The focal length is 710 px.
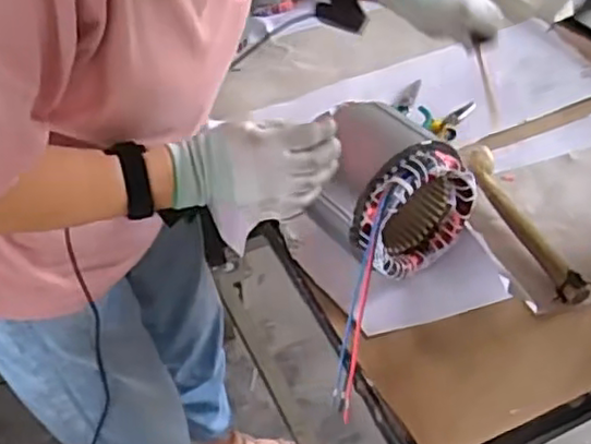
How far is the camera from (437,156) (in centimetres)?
72.5

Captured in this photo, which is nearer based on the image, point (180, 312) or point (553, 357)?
point (553, 357)

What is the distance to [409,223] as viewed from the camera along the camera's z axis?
0.831 m

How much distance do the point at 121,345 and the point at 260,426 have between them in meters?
0.907

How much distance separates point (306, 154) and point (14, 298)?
38.6 centimetres

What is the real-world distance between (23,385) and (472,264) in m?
0.576

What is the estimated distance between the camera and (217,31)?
73.3 cm

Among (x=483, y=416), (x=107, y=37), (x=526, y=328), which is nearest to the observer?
(x=107, y=37)

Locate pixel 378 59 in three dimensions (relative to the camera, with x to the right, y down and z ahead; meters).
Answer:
(0.144, -0.278, 1.223)

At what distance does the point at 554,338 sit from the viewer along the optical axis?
0.716 metres

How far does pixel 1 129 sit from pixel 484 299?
1.573ft

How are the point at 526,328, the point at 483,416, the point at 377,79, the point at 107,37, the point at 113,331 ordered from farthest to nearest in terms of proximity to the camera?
1. the point at 377,79
2. the point at 113,331
3. the point at 526,328
4. the point at 483,416
5. the point at 107,37

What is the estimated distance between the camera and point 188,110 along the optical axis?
2.505 ft

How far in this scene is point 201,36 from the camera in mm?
703

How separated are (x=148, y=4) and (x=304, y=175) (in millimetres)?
195

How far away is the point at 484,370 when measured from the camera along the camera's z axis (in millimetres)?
694

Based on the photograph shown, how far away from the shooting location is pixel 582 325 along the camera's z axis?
0.719m

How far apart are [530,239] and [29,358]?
613 millimetres

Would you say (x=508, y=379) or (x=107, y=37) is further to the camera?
(x=508, y=379)

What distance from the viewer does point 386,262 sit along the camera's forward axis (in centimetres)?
76.0

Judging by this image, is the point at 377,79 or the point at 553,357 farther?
the point at 377,79

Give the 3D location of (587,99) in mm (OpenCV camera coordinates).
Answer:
(424, -178, 1011)

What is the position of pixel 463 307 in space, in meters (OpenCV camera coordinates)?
(0.178, 0.090, 0.741)
